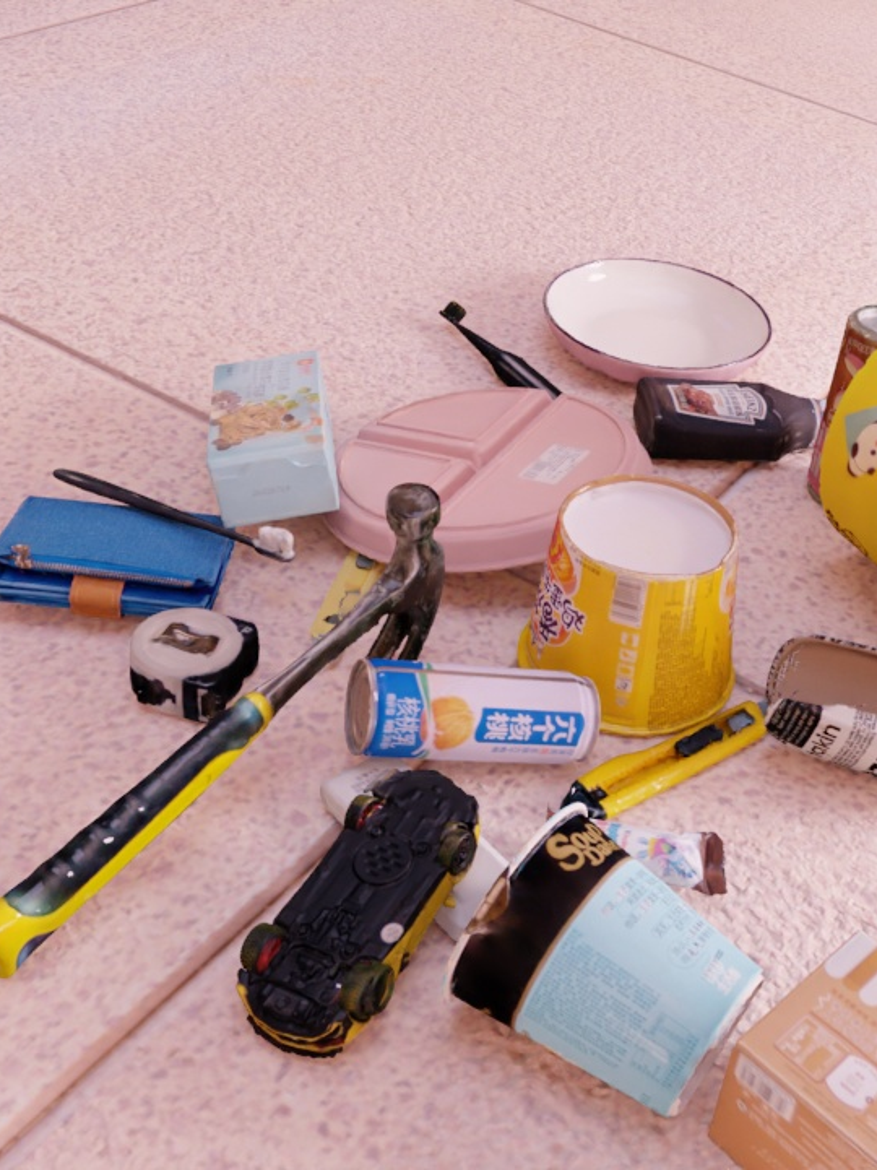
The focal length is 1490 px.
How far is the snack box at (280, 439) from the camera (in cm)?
100.1
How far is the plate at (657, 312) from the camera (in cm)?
124.5
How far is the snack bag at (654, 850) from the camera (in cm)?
79.5
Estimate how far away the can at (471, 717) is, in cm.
82.7
